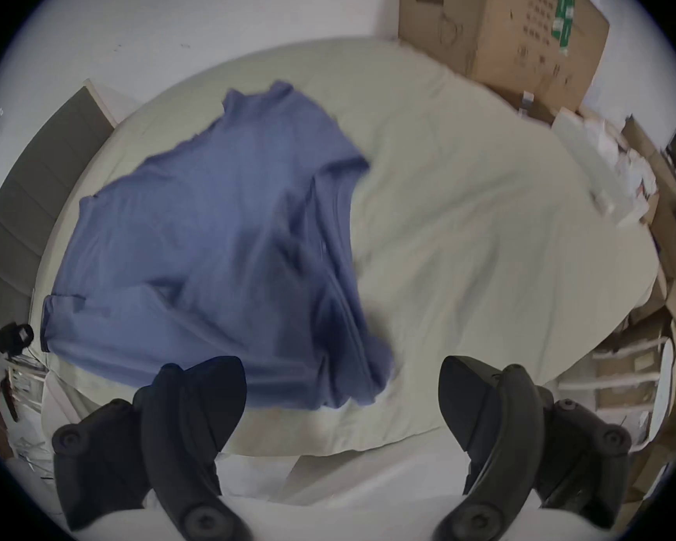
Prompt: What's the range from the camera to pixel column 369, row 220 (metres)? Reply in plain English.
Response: The camera is separated from pixel column 369, row 220 by 0.20 metres.

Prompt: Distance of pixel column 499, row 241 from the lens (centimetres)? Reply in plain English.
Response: Seen from the camera, pixel column 499, row 241 lies at a depth of 19 centimetres.

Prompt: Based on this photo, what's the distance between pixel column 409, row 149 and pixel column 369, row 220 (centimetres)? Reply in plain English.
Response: The segment joining pixel column 409, row 149 and pixel column 369, row 220 has a length of 12 centimetres.

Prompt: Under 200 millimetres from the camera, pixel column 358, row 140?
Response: No

